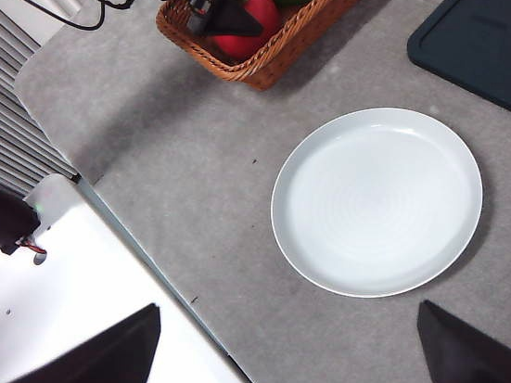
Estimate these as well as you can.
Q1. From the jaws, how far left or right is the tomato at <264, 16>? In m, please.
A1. Left: 0.028 meters

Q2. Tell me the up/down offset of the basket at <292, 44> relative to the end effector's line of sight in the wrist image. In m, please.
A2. Up: 0.080 meters

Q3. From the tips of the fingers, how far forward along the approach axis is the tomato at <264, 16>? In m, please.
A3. Roughly 0.417 meters

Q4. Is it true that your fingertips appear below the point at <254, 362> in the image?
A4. No

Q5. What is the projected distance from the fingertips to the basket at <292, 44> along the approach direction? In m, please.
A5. Roughly 0.394 meters

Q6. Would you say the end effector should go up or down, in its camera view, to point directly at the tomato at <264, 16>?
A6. Up

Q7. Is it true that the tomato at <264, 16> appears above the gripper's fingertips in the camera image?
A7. Yes

